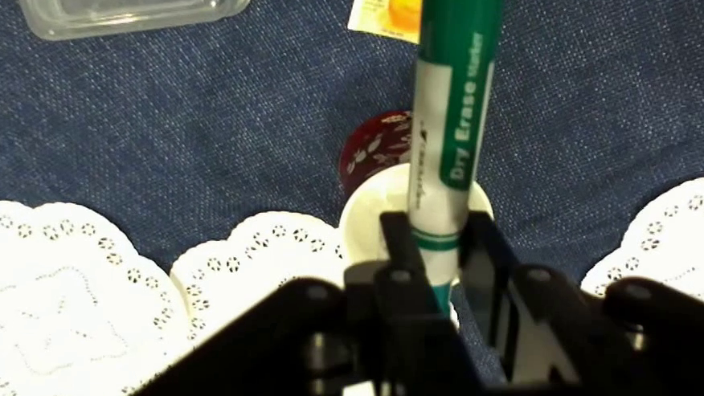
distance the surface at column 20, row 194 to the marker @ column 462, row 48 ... 41cm
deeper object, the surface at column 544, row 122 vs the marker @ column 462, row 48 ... the surface at column 544, row 122
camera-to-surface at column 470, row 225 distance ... 16cm
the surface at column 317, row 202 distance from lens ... 44cm
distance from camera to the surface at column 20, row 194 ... 43cm
